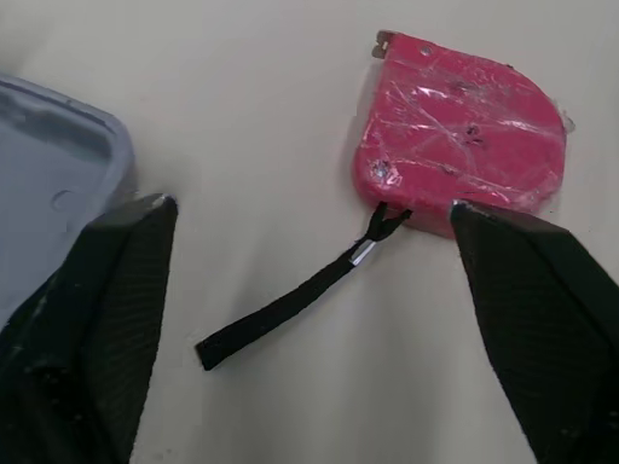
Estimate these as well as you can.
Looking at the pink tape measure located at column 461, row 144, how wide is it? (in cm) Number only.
5.5
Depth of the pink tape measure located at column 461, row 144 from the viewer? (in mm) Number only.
132
